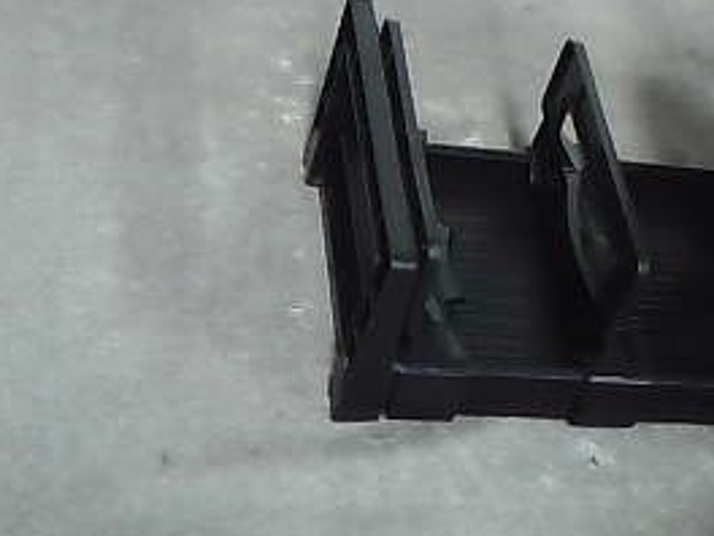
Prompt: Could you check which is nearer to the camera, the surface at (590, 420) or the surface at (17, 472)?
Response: The surface at (17, 472) is closer to the camera.

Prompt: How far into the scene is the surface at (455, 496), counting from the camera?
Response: 389 mm, roughly.

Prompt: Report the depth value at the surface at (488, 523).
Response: Looks like 384 mm.

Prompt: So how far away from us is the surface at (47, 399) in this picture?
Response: Looks like 379 mm.

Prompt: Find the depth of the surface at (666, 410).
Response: Close to 422 mm.

